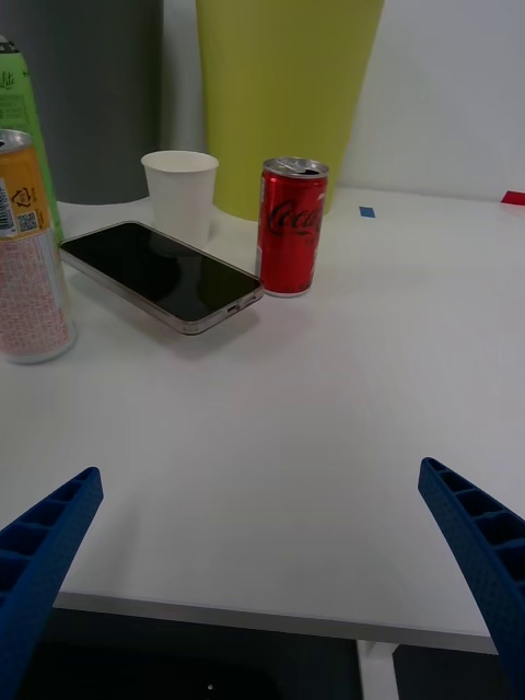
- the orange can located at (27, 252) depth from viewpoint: 24 centimeters
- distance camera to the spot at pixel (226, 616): 18 centimeters
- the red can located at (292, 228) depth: 33 centimeters
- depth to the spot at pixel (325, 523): 21 centimeters
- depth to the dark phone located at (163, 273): 32 centimeters
